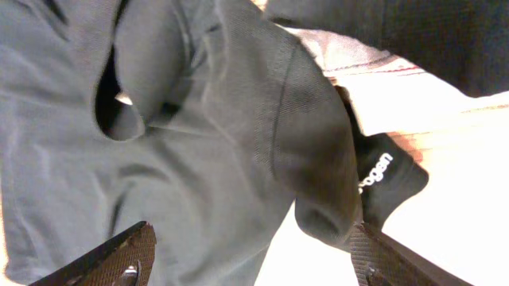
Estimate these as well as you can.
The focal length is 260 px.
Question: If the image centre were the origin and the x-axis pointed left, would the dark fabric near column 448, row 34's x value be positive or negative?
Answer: negative

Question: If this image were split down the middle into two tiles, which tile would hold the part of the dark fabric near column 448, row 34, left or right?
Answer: right

